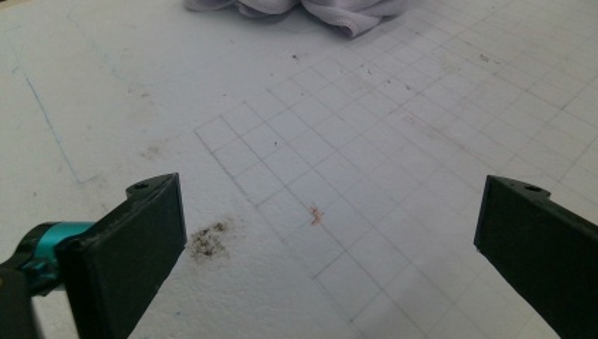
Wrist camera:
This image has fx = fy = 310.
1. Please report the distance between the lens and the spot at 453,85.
Around 22.0 centimetres
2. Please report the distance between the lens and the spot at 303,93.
Around 21.6 centimetres
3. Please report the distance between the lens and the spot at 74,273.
Around 5.5 centimetres
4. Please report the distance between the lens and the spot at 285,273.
Around 14.3 centimetres
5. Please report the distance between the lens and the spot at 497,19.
Around 27.2 centimetres
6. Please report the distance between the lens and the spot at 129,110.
Around 20.7 centimetres
